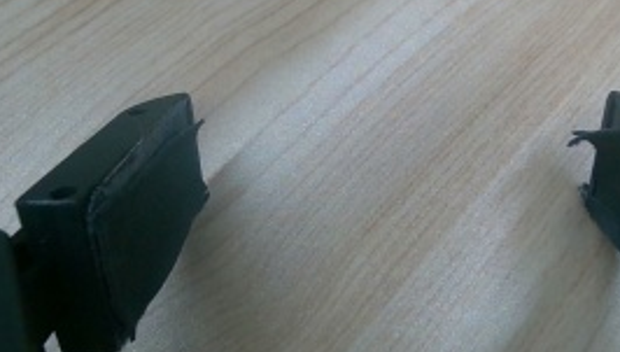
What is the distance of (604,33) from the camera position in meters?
0.113

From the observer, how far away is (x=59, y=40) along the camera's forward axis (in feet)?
0.414

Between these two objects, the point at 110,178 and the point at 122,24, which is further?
the point at 122,24

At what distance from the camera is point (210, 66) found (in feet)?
0.394

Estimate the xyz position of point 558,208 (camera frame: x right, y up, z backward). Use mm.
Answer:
(52, -7, -102)

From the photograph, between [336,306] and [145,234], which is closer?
[145,234]

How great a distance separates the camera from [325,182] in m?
0.108

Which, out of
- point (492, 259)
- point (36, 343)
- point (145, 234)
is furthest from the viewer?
point (492, 259)

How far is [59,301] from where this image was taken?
72 millimetres

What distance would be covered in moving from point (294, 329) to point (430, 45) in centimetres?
7.0

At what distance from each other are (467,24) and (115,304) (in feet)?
0.311

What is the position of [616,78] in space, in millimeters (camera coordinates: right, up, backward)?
(71, 23, -109)

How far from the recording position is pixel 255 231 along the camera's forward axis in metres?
0.107

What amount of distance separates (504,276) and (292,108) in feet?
0.188

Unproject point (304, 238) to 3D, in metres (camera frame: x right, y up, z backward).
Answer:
(-0.001, -0.013, -0.105)

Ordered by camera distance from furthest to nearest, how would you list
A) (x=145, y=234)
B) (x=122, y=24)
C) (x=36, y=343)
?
(x=122, y=24) > (x=145, y=234) > (x=36, y=343)

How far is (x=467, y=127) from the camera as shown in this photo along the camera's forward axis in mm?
109

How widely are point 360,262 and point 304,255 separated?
1.1 cm

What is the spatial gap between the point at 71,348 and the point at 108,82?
0.067 metres

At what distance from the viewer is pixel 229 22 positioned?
12.4 cm

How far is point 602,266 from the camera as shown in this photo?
97mm

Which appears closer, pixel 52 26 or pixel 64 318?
pixel 64 318
